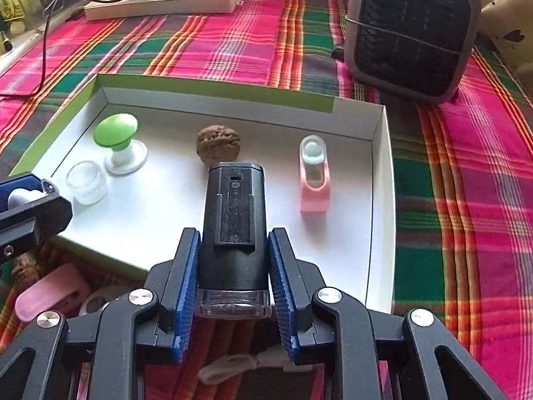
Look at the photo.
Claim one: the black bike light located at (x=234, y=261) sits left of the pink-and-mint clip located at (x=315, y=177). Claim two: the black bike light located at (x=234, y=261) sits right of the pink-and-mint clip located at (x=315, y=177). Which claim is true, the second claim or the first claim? The first claim
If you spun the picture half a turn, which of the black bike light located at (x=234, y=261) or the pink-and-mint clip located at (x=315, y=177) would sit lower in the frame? The pink-and-mint clip
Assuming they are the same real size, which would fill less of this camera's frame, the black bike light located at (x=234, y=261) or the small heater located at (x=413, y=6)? The small heater
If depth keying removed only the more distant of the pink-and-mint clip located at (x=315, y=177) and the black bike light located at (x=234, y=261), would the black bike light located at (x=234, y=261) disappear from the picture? No
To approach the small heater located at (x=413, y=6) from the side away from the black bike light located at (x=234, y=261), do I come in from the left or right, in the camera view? Right
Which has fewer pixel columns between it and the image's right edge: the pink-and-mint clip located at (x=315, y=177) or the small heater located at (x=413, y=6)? The small heater
